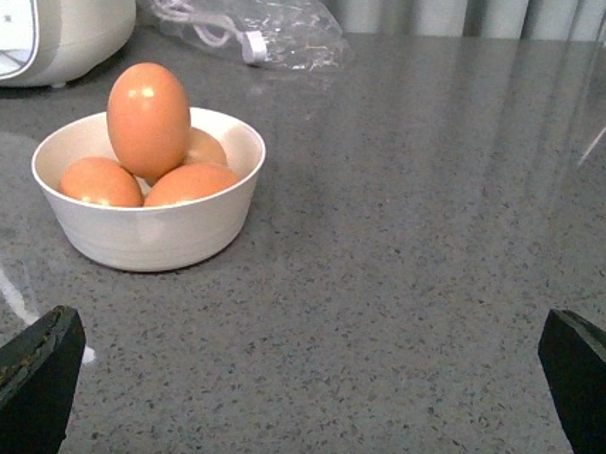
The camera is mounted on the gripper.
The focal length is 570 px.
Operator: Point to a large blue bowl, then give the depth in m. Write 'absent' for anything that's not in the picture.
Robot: absent
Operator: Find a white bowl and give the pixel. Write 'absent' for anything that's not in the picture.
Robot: (157, 241)
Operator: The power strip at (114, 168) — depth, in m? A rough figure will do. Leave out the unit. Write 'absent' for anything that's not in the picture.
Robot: absent
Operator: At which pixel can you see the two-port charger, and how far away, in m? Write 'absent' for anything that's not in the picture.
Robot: absent
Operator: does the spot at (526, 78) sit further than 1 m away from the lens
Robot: no
